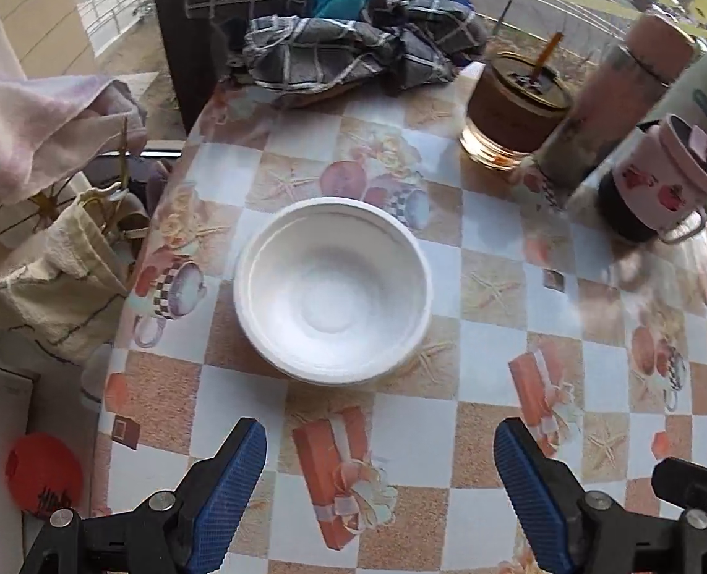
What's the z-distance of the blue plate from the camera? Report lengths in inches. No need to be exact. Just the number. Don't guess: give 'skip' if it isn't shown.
skip

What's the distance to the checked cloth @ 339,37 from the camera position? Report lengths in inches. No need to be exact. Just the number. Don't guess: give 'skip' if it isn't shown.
11

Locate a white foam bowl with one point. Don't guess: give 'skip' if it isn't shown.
333,290

